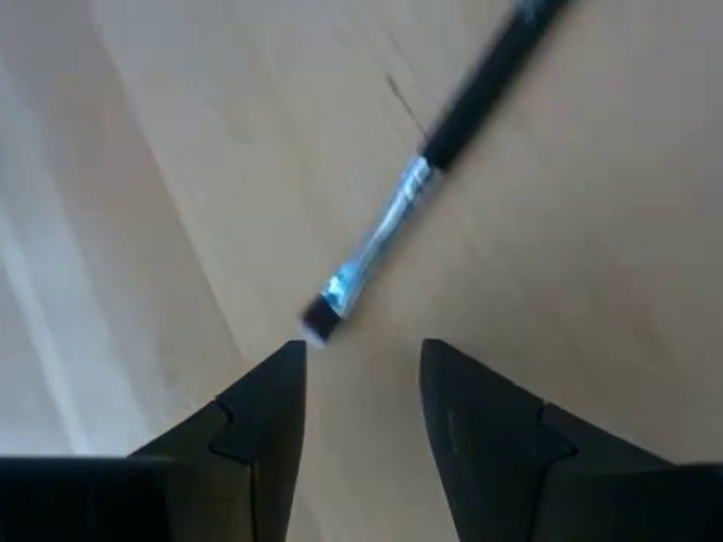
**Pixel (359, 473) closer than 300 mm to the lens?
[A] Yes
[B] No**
A

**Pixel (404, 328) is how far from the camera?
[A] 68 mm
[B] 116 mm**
B

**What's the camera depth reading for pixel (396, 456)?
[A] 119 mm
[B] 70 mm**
A

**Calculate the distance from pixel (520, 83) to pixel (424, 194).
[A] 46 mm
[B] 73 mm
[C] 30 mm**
C

